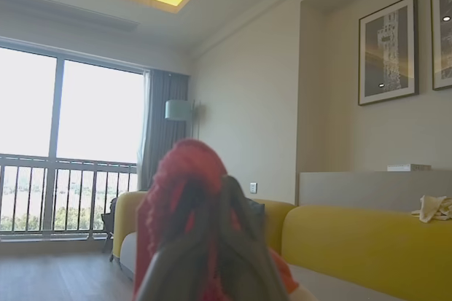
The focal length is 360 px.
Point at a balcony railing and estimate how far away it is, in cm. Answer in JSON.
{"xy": [3, 194], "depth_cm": 302.9}
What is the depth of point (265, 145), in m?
2.591
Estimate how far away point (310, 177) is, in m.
2.186
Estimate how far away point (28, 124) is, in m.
3.156
